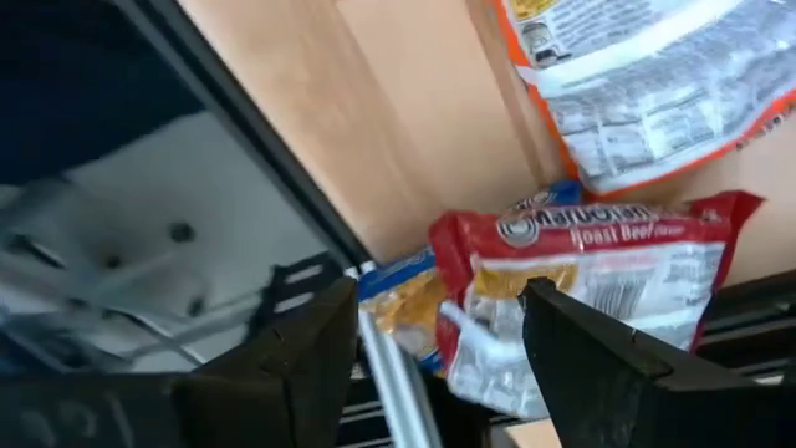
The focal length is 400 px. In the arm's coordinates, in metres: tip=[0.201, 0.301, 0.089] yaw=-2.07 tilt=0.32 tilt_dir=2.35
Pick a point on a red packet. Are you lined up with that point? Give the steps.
Red packet: pixel (597, 293)
Where the gripper would land: (442, 157)
Gap right in the image ≈ 0.065 m
Gap up in the image ≈ -0.036 m
Image right, in the arm's axes = (cos(yaw), sin(yaw)) = (cos(-2.07), sin(-2.07)) = (-0.479, -0.878)
Image up, in the arm's axes = (-sin(yaw), cos(yaw)) = (0.878, -0.479)
Move = gap right × image right + gap up × image up = 0.065 × (-0.479, -0.878) + (-0.036) × (0.878, -0.479) = (-0.063, -0.040) m
New position = tip + move = (0.201, 0.301) + (-0.063, -0.040) = (0.138, 0.261) m
Distance to move = √((-0.063)² + (-0.040)²) = 0.075 m
Lined up (within 0.02 m)? 0.075 ≥ 0.02, so no
